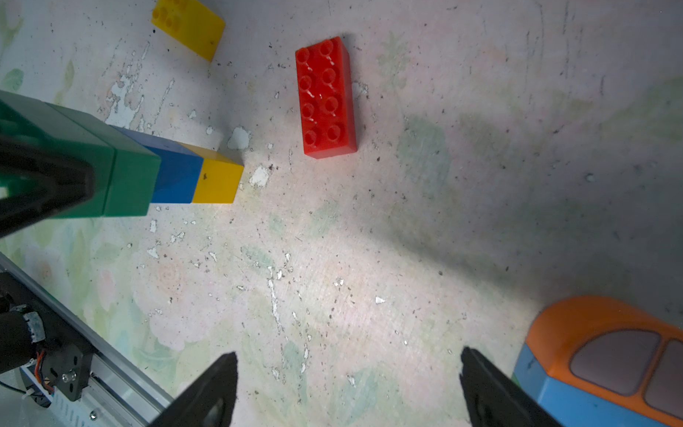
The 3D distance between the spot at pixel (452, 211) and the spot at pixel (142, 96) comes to 29 centimetres.
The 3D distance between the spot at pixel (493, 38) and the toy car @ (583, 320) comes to 15 centimetres.
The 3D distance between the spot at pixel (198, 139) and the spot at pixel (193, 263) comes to 10 centimetres.
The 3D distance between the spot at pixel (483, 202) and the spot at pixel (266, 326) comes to 18 centimetres.
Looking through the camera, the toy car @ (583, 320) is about 12 centimetres away.
